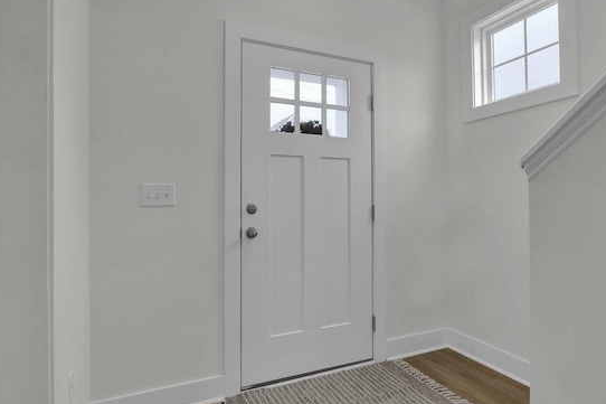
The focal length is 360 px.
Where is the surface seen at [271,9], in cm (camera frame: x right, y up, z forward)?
(-19, 114, 213)

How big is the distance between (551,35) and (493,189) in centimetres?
93

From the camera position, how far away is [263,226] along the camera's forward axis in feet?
6.83

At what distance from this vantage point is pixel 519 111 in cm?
213

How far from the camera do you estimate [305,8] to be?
222cm

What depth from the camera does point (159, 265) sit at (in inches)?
72.9

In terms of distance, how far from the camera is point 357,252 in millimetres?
2348

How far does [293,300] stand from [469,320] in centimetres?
127

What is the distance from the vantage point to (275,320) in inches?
82.9

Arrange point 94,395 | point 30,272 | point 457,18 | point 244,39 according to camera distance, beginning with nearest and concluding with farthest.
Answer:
point 30,272
point 94,395
point 244,39
point 457,18

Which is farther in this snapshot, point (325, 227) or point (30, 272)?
point (325, 227)

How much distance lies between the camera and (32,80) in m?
1.07

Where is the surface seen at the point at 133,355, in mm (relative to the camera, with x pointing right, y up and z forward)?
(-853, -773, 1798)

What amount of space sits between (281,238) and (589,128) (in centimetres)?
153

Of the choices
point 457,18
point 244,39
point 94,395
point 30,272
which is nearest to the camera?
point 30,272

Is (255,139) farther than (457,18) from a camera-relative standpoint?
No

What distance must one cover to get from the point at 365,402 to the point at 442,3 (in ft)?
9.10

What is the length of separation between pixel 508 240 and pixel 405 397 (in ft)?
3.69

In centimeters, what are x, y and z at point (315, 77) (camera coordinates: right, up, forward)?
(8, 78, 226)

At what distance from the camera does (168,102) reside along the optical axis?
188 centimetres

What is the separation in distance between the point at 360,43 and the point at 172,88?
1.26m

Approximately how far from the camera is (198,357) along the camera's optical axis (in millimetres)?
1919

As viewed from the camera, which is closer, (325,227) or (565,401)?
(565,401)
